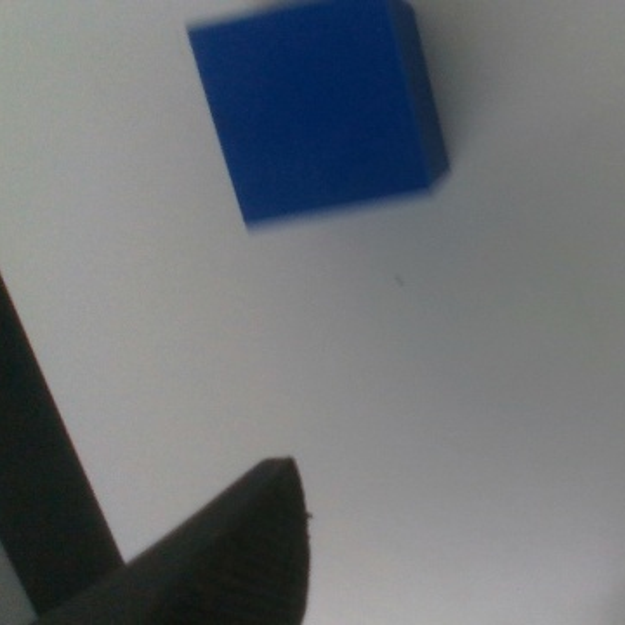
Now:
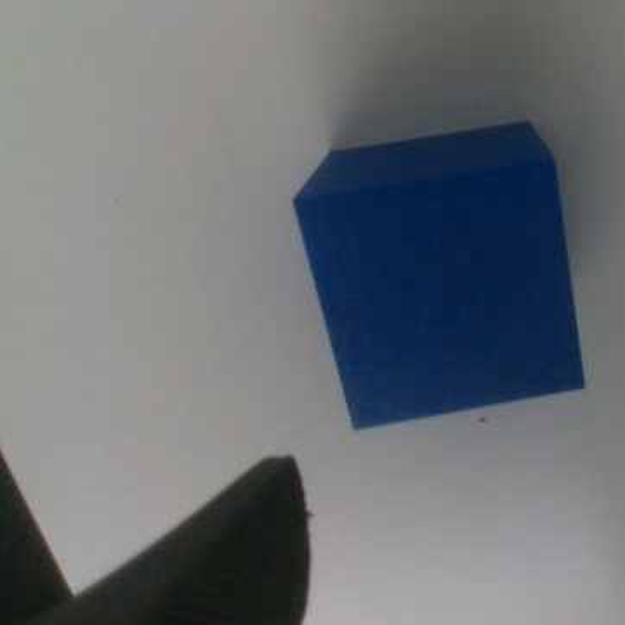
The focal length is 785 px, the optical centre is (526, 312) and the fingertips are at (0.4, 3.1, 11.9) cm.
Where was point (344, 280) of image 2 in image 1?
[228, 92]
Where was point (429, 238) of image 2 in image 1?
[291, 58]
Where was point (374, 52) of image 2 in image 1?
out of view
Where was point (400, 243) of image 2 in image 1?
[269, 62]
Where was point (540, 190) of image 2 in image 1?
[388, 23]
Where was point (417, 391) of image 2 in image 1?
[291, 186]
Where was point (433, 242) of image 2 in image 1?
[294, 61]
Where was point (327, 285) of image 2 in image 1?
[214, 94]
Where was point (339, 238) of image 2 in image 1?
[223, 58]
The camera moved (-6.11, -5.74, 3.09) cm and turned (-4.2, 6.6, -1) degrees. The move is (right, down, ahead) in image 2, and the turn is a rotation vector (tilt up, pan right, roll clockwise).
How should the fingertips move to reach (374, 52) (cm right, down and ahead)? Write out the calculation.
Same point in image 1: out of view, so can't triangulate
Depth ~ 17.3 cm
Right of the camera = (x - centre x) * depth / focal length = (374 - 526) * 17.3 / 785 = -3.3 cm
Down from the camera = (y - centre y) * depth / focal length = (52 - 312) * 17.3 / 785 = -5.7 cm
Offset = (right, down, depth) - fingertips = (-3.3, -5.7, 17.3) - (0.4, 3.1, 11.9) = (-3.7, -8.8, 5.4) cm
Between the fingers? no
